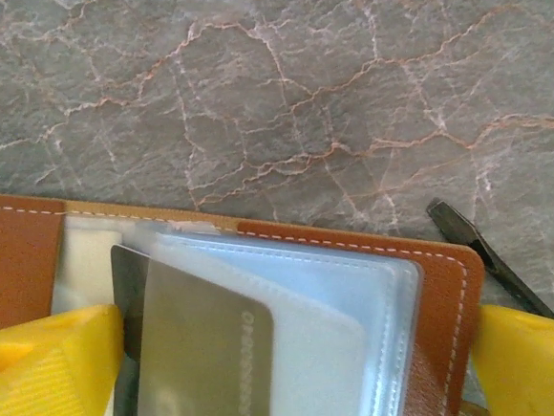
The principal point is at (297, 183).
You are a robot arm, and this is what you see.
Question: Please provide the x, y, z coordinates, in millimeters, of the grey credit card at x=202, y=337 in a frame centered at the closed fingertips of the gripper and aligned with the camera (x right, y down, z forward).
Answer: (-20, -3, -15)

